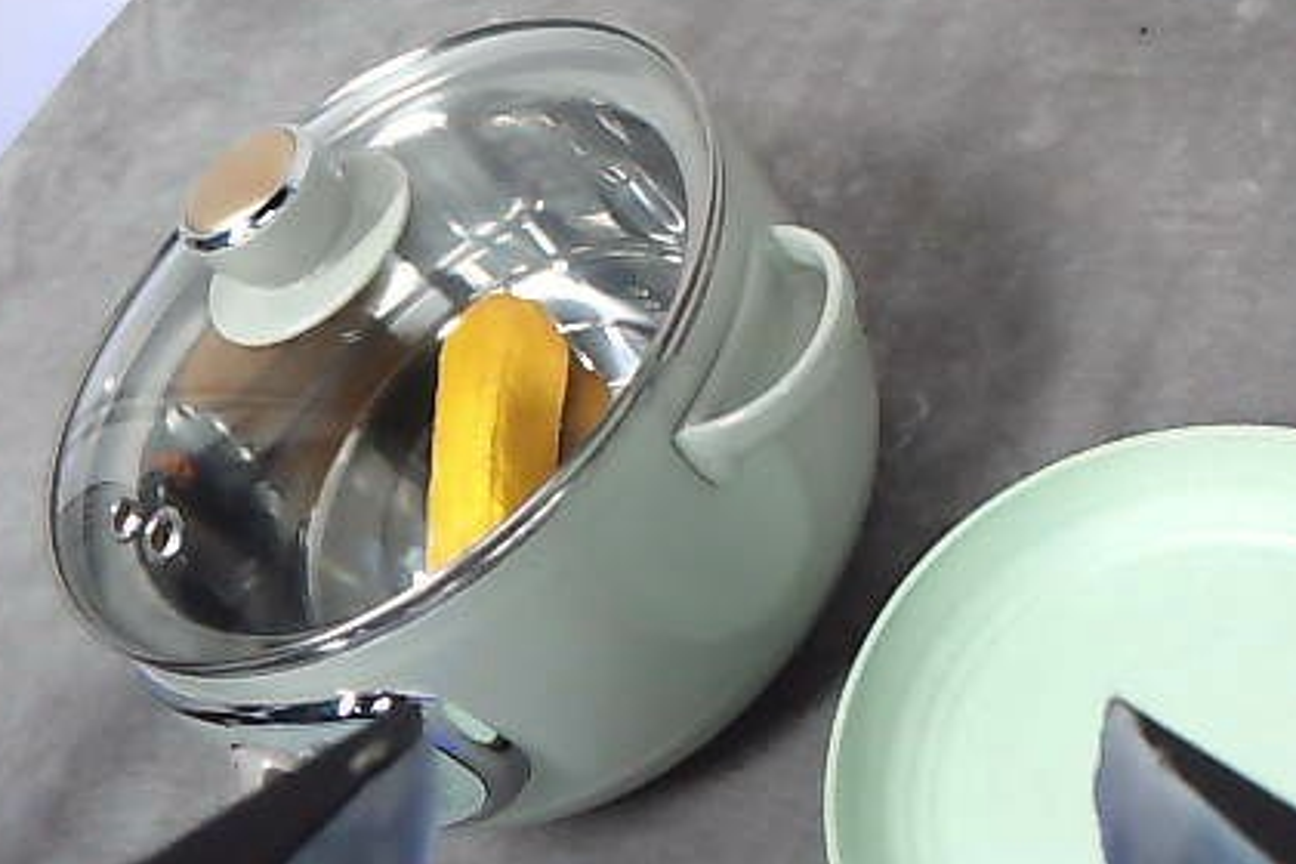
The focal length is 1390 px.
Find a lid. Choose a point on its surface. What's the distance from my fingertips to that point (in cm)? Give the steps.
Where the fingertips would meet: at (766, 736), depth ~ 13.4 cm
Lid: at (239, 479), depth ~ 46.1 cm
Forward = object depth - fingertip depth = 46.1 - 13.4 = 32.7 cm
Right of the fingertips ~ -17.5 cm
Down from the fingertips ~ -2.2 cm
Straight-line distance = sqrt(forward**2 + right**2 + down**2) = sqrt(32.7**2 + (-17.5)**2 + (-2.2)**2) = 37.2 cm
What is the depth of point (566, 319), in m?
0.501
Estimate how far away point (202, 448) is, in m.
0.455
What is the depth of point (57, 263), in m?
0.846
